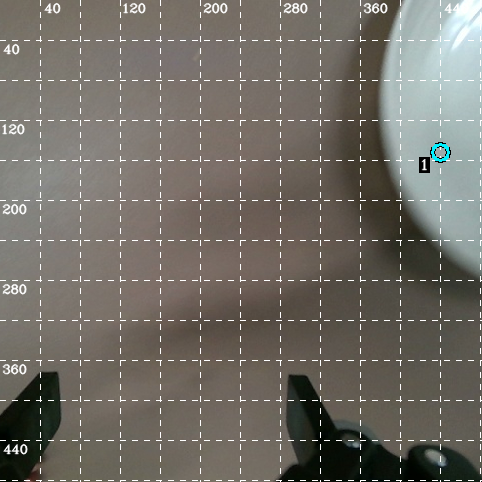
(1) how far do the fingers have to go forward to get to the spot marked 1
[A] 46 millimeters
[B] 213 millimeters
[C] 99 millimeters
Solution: [A] 46 millimeters
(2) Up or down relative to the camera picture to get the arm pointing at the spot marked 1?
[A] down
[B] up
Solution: [B] up
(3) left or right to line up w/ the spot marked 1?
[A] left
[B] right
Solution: [B] right
